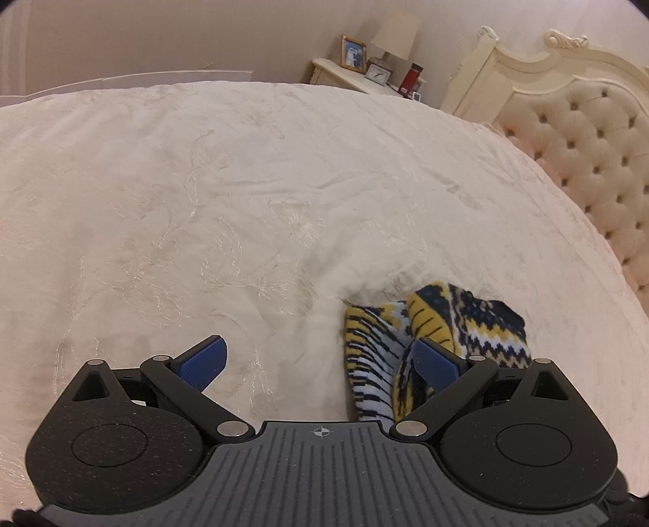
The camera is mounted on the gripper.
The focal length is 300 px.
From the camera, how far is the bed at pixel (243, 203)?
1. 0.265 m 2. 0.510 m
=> 1
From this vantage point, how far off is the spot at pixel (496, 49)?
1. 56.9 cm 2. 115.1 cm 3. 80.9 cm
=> 3
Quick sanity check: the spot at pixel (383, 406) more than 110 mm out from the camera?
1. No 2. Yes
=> 2
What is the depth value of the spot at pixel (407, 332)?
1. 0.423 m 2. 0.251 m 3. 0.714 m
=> 2
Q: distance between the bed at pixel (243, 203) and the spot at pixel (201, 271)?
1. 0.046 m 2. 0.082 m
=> 2
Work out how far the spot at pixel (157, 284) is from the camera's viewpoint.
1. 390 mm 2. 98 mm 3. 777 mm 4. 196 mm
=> 4
